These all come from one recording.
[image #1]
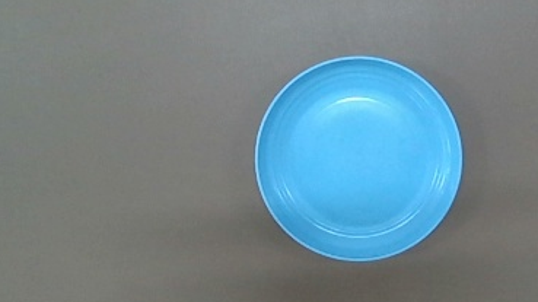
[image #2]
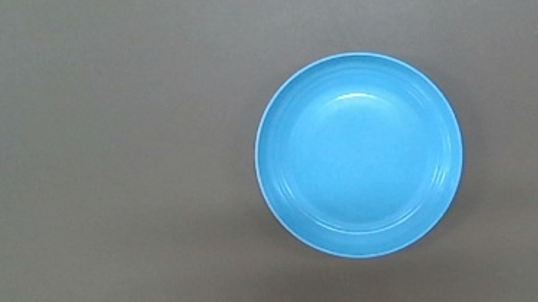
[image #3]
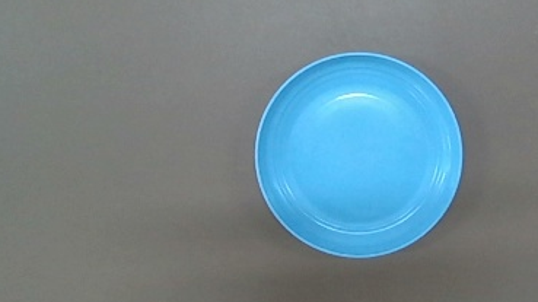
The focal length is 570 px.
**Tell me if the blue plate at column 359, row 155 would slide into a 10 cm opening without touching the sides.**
no

